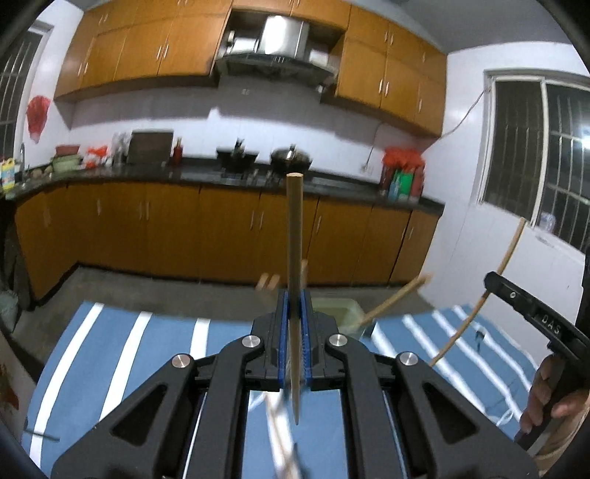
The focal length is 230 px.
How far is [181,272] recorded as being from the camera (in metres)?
1.506

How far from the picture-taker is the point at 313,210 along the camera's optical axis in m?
1.533

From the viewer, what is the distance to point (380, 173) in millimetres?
2139

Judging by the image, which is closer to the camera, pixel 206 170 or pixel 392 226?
pixel 206 170

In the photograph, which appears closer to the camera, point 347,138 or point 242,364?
point 242,364

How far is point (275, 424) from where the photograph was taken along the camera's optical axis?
261 mm

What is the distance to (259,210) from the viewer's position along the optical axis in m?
1.454

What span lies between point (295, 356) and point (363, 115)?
2.256 m

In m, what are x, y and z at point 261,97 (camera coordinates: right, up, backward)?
(-0.280, 1.221, -1.665)

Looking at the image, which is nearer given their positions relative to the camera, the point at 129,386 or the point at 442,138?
the point at 129,386

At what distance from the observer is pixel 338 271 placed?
1773mm

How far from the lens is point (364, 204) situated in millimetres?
1592

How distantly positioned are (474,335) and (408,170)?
1.774 metres

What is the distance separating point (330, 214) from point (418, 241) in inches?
36.14

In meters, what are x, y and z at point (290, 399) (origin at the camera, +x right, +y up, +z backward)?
(-0.006, -0.267, -0.310)

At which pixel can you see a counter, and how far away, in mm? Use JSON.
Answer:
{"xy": [184, 214], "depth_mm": 1352}

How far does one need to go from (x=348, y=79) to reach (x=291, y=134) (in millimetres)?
698

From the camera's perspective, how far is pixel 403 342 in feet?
1.573

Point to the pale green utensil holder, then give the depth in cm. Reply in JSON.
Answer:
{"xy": [337, 310], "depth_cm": 35.2}

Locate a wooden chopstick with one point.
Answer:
(294, 236)
